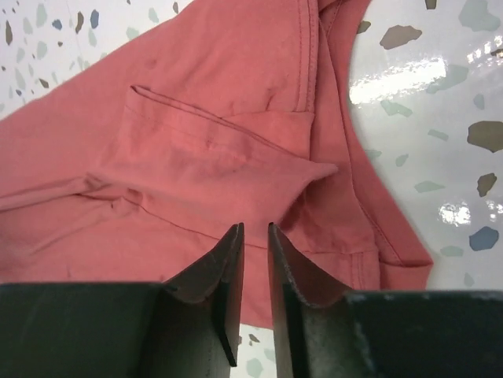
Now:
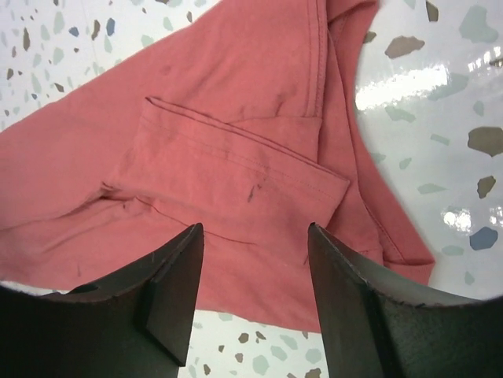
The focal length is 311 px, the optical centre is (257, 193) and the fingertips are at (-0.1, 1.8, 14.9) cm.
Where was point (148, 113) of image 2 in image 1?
[131, 102]
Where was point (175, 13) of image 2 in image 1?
[161, 4]
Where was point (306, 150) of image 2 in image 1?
[297, 146]
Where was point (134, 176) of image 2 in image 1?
[116, 166]
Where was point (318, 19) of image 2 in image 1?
[309, 6]
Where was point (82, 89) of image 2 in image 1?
[66, 85]
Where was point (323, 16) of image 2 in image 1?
[314, 3]
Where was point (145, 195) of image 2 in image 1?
[129, 189]
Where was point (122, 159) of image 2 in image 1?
[105, 150]
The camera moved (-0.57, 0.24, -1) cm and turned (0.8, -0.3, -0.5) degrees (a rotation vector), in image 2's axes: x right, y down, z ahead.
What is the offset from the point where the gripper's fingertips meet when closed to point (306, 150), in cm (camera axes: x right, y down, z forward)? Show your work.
Match in image 1: (297, 146)
Lens distortion: small
With the camera's turn undone = (297, 146) rotated by (-0.8, 0.3, 0.5) degrees = (299, 151)
Disparity in x = 299 − 306 = -7 px, too small to triangulate
Depth ≈ 21.5 cm
Right of the camera = (x − centre x) × depth / focal length = (306 − 257) × 21.5 / 311 = 3.4 cm
Down from the camera = (y − centre y) × depth / focal length = (150 − 193) × 21.5 / 311 = -3.0 cm
From the fingertips = (right, down, depth) − fingertips = (3.4, -3.0, 21.5) − (-0.1, 1.8, 14.9) = (3.5, -4.8, 6.6) cm
Would the fingertips close on that exact spot? no
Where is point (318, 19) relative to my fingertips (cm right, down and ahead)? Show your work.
Match in image 1: (309, 6)
Lens distortion: small
With the camera's turn undone = (309, 6) rotated by (-0.8, 0.3, 0.5) degrees = (312, 12)
Disparity in y = 12 − 19 = -7 px, too small to triangulate
Depth ≈ 19.2 cm
Right of the camera ≈ 3.8 cm
Down from the camera ≈ -10.9 cm
From the fingertips = (right, down, depth) − fingertips = (3.8, -10.9, 19.2) − (-0.1, 1.8, 14.9) = (3.9, -12.7, 4.3) cm
Would the fingertips close on that exact spot? no
